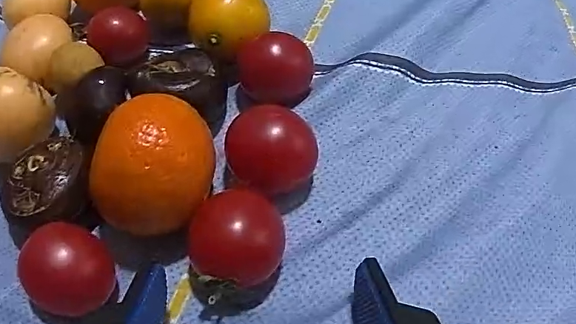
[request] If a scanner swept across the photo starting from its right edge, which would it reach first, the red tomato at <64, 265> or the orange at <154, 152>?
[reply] the orange
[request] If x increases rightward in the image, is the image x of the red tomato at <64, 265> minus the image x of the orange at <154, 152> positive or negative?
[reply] negative
